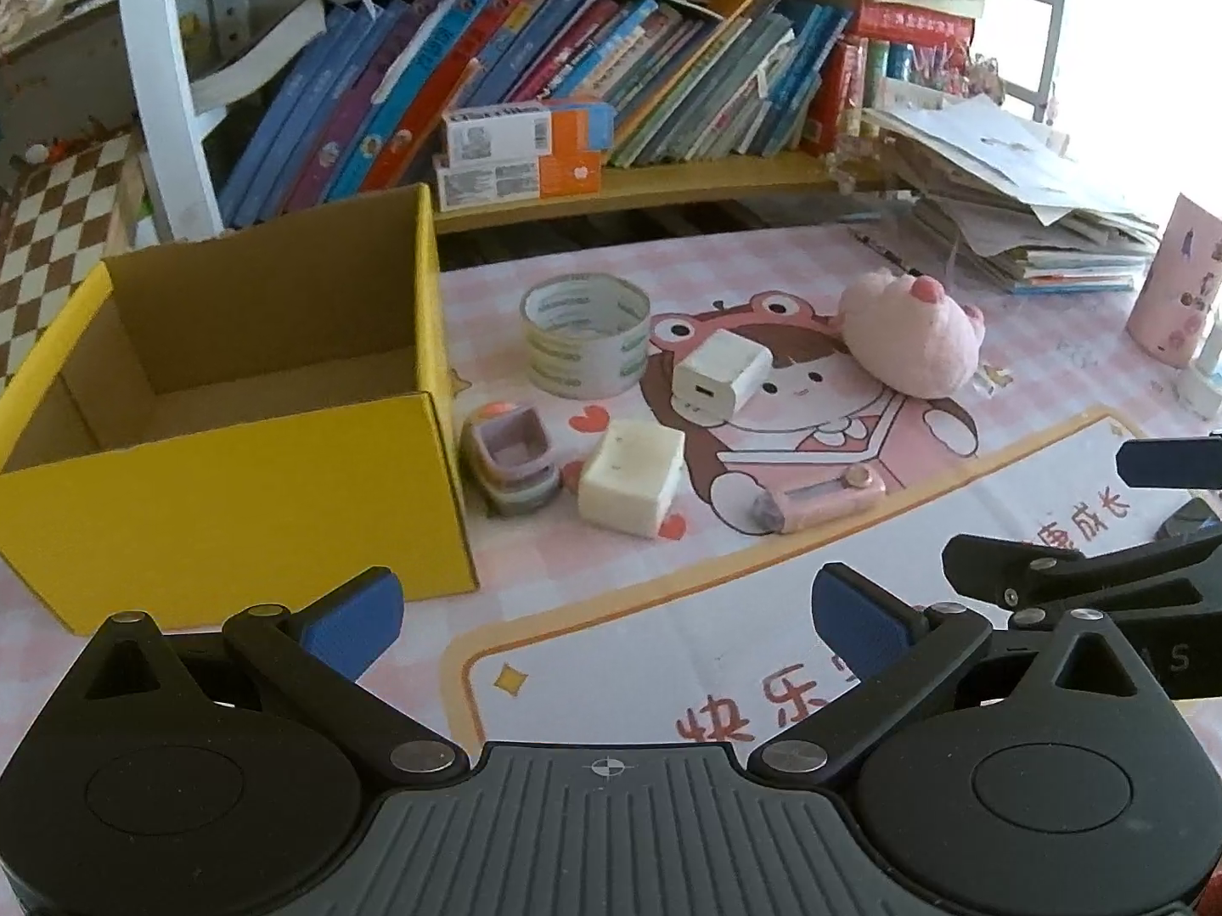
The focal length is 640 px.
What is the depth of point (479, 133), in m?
0.476
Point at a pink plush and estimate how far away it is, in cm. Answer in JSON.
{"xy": [903, 328], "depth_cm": 35.8}
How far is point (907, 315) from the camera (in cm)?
35.4
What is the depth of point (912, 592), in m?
0.280
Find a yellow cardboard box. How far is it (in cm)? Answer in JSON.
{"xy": [243, 492], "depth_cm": 21.1}
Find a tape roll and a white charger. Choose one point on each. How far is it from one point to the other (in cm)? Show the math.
Tape roll: pixel (568, 339), depth ≈ 36.3 cm
White charger: pixel (719, 378), depth ≈ 36.3 cm
Difference in the image plane ≈ 9.0 cm
Depth difference = 36.3 - 36.3 = 0.0 cm
Total distance = √(difference in the image plane² + depth difference²) = √(9.0² + 0.0²) = 9.0 cm
